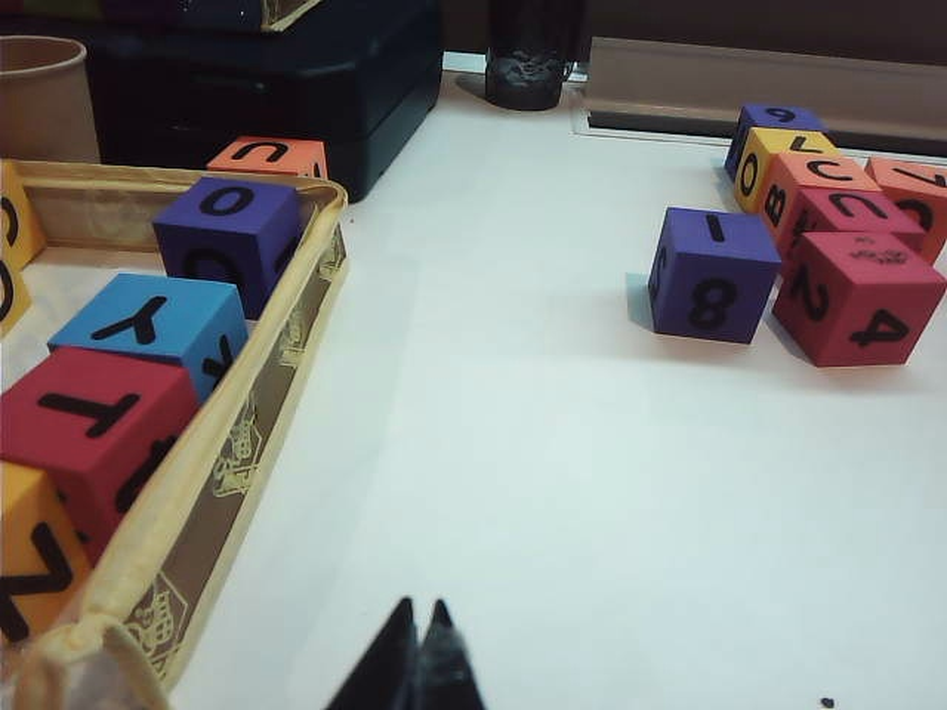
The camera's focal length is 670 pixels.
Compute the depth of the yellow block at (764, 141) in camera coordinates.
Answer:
It's 457mm away.
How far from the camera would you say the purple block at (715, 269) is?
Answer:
Estimated at 331mm.
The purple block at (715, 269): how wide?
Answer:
Around 60mm, I'd say.
